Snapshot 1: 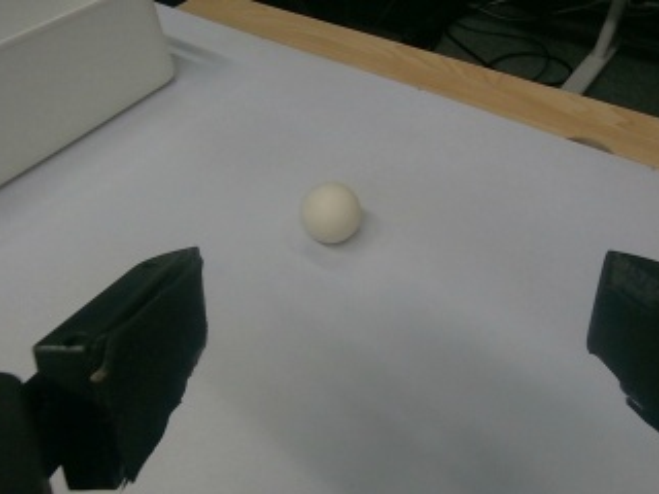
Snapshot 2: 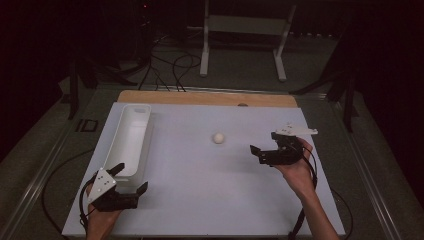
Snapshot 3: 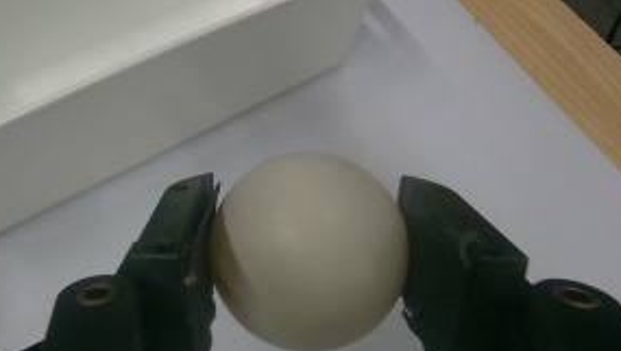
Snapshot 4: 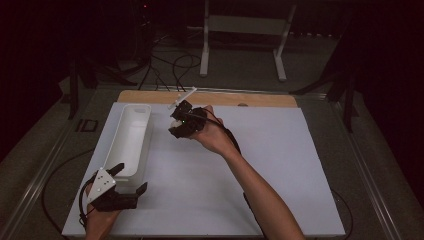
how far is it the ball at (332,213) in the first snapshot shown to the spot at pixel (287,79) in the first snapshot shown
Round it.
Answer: ~0.22m
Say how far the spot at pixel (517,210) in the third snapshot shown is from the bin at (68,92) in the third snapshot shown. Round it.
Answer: ~0.26m
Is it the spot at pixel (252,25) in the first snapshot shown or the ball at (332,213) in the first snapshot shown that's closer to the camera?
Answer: the ball at (332,213) in the first snapshot shown
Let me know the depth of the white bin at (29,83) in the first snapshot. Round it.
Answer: ~0.35m
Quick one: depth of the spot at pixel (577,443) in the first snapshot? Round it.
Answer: ~0.22m
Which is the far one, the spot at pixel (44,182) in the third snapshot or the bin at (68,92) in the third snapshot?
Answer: the spot at pixel (44,182) in the third snapshot
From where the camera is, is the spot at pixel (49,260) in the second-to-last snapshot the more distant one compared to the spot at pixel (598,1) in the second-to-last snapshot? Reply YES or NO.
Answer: NO
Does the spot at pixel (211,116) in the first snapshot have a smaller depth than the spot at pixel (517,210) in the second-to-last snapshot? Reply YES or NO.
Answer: NO
